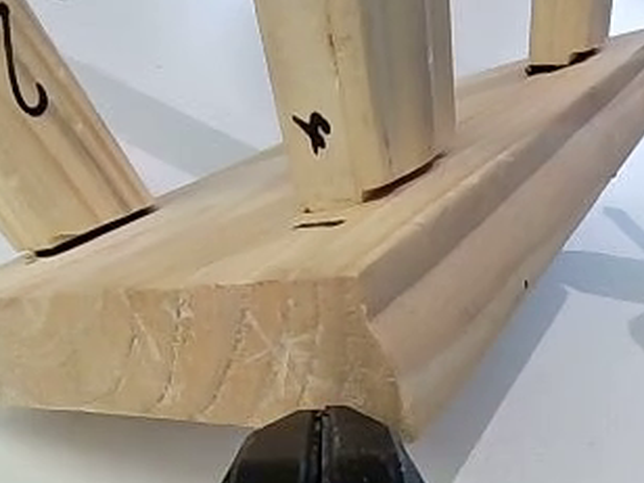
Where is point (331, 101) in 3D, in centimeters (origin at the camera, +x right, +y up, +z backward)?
(0.2, 2.5, -12.4)

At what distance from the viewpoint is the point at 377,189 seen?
12.7 cm

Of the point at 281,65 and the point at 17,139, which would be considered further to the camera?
the point at 17,139

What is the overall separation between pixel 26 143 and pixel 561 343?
20.8cm

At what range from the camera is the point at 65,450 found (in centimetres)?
18.0

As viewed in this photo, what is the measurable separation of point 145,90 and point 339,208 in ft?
0.853

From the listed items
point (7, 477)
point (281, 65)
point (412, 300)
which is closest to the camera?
point (412, 300)

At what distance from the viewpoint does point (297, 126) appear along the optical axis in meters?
0.128

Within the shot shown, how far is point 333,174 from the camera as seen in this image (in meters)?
0.127

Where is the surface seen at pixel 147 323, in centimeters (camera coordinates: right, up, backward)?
(-3.1, -1.5, -11.3)

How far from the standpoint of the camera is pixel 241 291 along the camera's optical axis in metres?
0.100

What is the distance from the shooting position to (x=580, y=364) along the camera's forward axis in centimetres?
25.2

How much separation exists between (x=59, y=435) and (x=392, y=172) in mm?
129

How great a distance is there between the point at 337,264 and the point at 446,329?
0.075 ft

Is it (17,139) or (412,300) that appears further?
(17,139)

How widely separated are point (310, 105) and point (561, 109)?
0.080 m

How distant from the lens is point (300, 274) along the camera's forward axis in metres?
0.097

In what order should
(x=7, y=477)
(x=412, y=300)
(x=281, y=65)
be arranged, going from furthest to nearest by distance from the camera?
(x=7, y=477)
(x=281, y=65)
(x=412, y=300)

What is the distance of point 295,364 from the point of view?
9.8 cm

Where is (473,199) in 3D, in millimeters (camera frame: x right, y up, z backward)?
(28, 7, -121)

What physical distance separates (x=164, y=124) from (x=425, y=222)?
9.99 inches

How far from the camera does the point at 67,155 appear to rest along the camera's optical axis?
17.8cm
